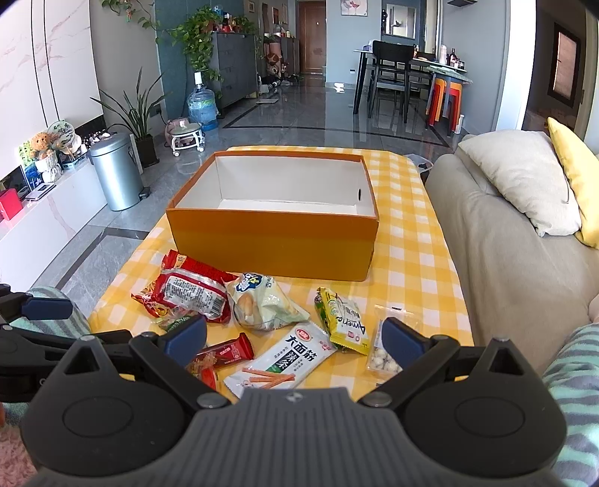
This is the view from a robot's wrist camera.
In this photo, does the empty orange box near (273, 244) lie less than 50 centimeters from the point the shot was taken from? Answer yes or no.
Yes.
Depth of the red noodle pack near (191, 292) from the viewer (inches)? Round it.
Roughly 14 inches.
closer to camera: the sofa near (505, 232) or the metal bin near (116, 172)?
The sofa.
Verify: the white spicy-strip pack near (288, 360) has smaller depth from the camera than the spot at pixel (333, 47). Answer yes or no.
Yes.
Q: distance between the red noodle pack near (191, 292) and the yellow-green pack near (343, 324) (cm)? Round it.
Roughly 20 centimeters.
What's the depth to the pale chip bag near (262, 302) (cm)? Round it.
Roughly 33 centimeters.
